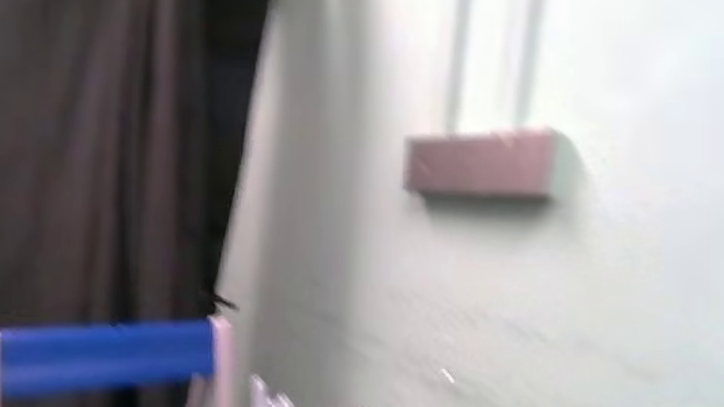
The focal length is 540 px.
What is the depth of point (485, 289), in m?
0.896
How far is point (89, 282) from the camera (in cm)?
118.7
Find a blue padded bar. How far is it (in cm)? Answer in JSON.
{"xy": [78, 358], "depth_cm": 85.4}
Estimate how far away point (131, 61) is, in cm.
115.0
